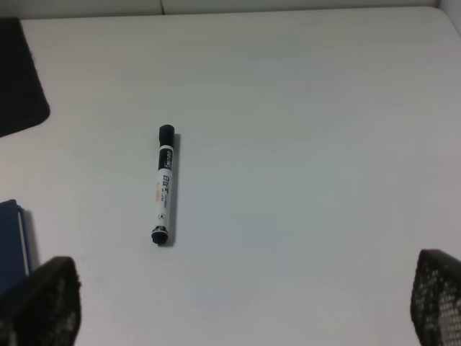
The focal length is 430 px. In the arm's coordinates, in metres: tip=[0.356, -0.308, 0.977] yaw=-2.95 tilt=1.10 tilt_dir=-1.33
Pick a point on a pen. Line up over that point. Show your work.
Pen: at (159, 234)
Going straight down, the gripper lands: below the image
Offset right in the image ≈ -0.090 m
Offset up in the image ≈ 0.161 m
Image right, in the arm's axes = (cos(yaw), sin(yaw)) = (cos(-2.95), sin(-2.95)) = (-0.982, -0.190)
Image up, in the arm's axes = (-sin(yaw), cos(yaw)) = (0.190, -0.982)
Move = offset right * image right + offset up * image up = -0.090 * (-0.982, -0.190) + 0.161 * (0.190, -0.982) = (0.119, -0.141) m
New position = tip + move = (0.356, -0.308) + (0.119, -0.141) = (0.475, -0.449) m
Distance to move = sqrt(0.119^2 + (-0.141)^2) = 0.185 m
Lined up before moving (within 0.02 m)? 0.185 >= 0.02, so no
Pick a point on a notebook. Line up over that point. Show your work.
Notebook: at (15, 261)
Going straight down, the gripper lands: below the image
Offset right in the image ≈ -0.212 m
Offset up in the image ≈ 0.136 m
Image right, in the arm's axes = (cos(yaw), sin(yaw)) = (cos(-2.95), sin(-2.95)) = (-0.982, -0.190)
Image up, in the arm's axes = (-sin(yaw), cos(yaw)) = (0.190, -0.982)
Move = offset right * image right + offset up * image up = -0.212 * (-0.982, -0.190) + 0.136 * (0.190, -0.982) = (0.234, -0.093) m
New position = tip + move = (0.356, -0.308) + (0.234, -0.093) = (0.590, -0.401) m
Distance to move = sqrt(0.234^2 + (-0.093)^2) = 0.252 m
Lined up before moving (within 0.02 m)? 0.252 >= 0.02, so no
